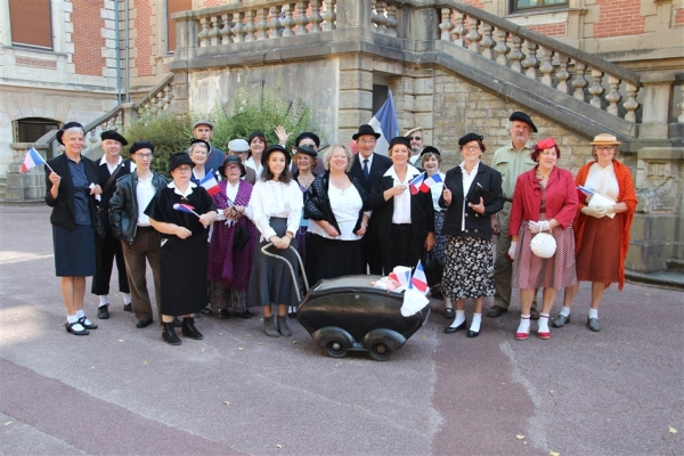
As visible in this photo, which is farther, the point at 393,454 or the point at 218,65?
the point at 218,65

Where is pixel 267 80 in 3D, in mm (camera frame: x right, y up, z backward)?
(-1570, 3104, -12969)

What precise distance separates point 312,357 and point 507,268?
2632 millimetres

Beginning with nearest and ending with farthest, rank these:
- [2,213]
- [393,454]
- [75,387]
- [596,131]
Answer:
[393,454] → [75,387] → [596,131] → [2,213]

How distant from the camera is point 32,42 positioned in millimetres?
20859

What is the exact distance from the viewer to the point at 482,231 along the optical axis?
6.02 m

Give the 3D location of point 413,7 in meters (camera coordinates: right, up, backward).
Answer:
(1.42, 4.40, -12.29)

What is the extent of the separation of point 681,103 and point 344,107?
5664 mm

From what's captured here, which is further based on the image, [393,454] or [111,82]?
[111,82]

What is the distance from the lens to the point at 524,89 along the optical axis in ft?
36.2

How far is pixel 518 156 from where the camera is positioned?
6812mm

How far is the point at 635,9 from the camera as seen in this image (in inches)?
519

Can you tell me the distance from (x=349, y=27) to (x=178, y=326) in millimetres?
7170

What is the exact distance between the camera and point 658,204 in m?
8.41

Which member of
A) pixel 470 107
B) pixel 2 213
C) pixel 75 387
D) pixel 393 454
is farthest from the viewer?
pixel 2 213

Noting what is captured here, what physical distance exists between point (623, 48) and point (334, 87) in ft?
21.3

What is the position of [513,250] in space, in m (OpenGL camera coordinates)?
(1.71, -0.22, -6.16)

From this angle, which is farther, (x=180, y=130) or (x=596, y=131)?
(x=180, y=130)

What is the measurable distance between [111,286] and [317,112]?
18.4 ft

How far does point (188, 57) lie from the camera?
46.5 feet

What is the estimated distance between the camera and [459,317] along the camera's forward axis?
20.9 feet

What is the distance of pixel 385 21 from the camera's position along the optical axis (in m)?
12.0

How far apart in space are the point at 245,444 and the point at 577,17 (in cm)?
1306
